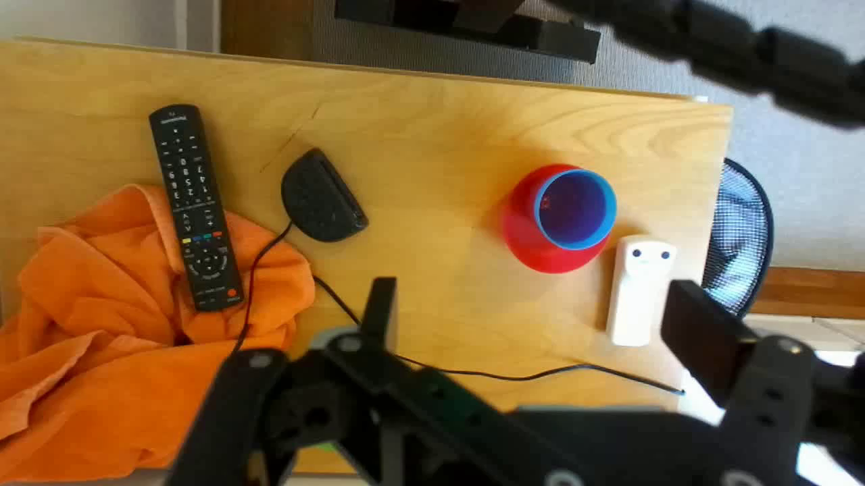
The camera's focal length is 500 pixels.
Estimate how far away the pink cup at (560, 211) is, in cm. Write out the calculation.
True size ≈ 11.5 cm
Edge pixels: (532, 269), (582, 169)
Size in the image = √((582 − 532)² + (269 − 169)²) = 112 px
Distance from the camera = focal length × true size / size in the image = 500 × 11.5 / 112 = 51.3 cm
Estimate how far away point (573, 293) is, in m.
0.598
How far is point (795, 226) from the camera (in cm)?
142.4
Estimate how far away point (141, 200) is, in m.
0.518
